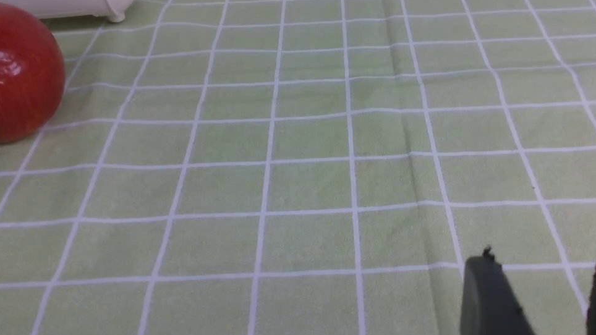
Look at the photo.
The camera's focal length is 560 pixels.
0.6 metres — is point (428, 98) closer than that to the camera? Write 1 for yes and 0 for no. 1
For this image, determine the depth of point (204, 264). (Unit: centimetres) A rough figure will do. 27 centimetres
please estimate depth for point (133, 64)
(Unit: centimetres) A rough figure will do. 41 centimetres
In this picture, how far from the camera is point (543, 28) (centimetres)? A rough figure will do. 39 centimetres
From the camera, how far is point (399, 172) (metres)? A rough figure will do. 0.30 metres
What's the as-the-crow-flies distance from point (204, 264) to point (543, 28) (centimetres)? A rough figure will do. 29 centimetres
